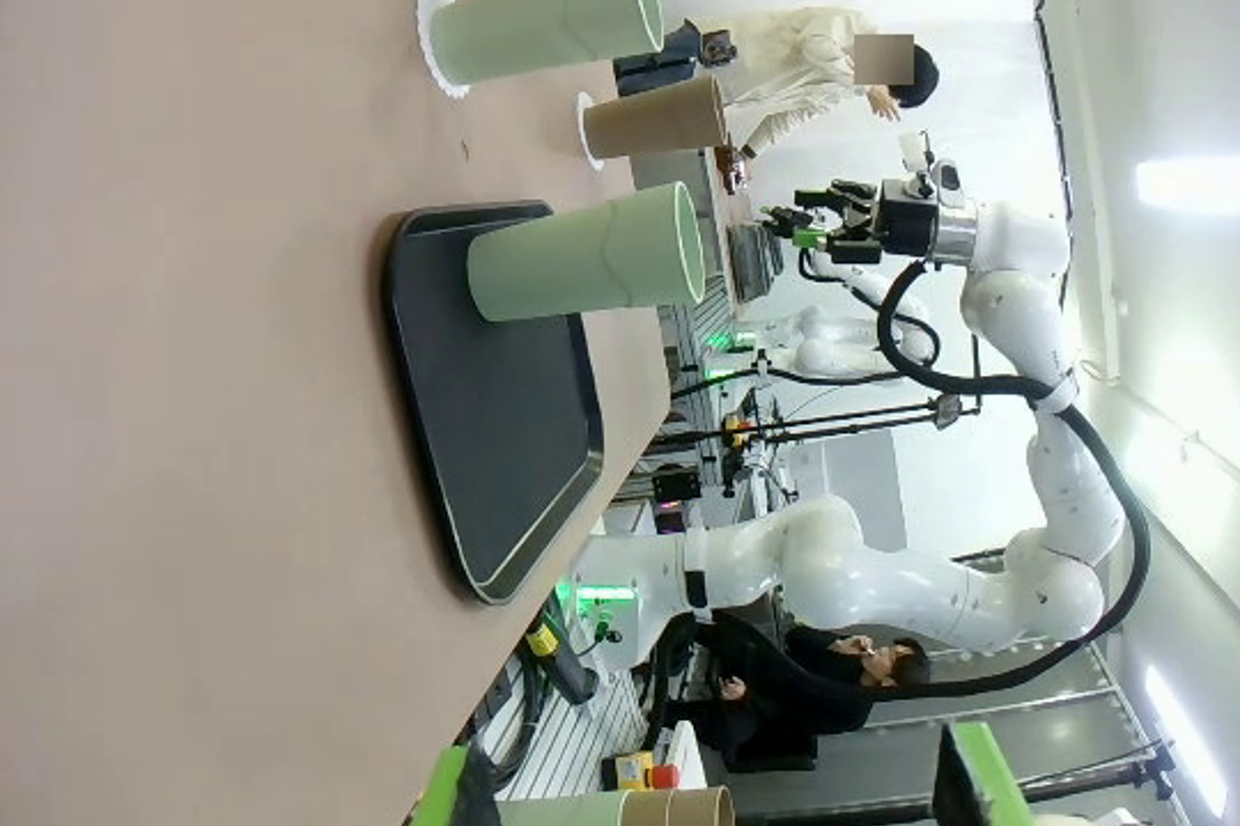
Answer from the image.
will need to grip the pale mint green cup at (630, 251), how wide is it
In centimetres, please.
6.9
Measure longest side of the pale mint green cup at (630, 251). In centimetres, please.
16.9
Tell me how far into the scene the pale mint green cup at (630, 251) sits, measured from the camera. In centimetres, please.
53.5
